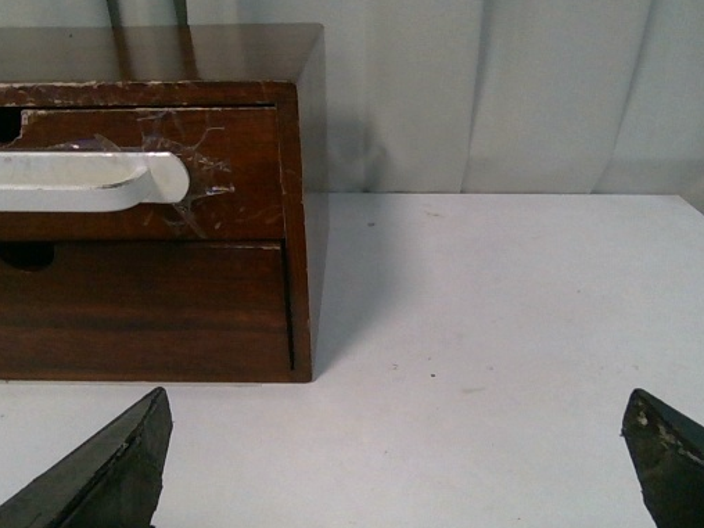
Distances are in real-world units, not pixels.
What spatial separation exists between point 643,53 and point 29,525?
2.219 feet

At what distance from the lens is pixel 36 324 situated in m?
0.368

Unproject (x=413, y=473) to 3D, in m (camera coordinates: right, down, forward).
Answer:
(0.037, 0.127, 0.332)

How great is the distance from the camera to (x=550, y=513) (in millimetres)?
308

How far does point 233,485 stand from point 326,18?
465 mm

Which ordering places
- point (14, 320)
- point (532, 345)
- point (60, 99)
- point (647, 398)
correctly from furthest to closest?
1. point (532, 345)
2. point (14, 320)
3. point (60, 99)
4. point (647, 398)

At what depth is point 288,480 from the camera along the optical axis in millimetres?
326

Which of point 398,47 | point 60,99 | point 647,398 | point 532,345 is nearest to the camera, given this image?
point 647,398

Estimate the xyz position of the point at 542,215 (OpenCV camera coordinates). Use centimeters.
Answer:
(22.0, -5.6, 64.2)

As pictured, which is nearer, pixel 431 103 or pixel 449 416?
pixel 449 416

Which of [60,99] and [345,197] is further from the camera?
[345,197]

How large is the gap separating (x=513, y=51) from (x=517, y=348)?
330mm

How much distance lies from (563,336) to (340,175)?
0.335 metres

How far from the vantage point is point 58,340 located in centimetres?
37.5

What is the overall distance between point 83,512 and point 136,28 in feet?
1.819

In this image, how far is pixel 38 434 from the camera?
35.4cm

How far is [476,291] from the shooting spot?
1.670 ft

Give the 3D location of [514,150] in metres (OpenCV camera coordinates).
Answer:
(0.190, -0.133, 0.651)

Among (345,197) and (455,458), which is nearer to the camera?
(455,458)

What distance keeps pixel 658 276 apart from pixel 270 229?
0.400 m

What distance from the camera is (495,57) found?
1.942ft

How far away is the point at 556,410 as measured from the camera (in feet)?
1.241

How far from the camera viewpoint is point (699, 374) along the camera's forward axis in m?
0.411
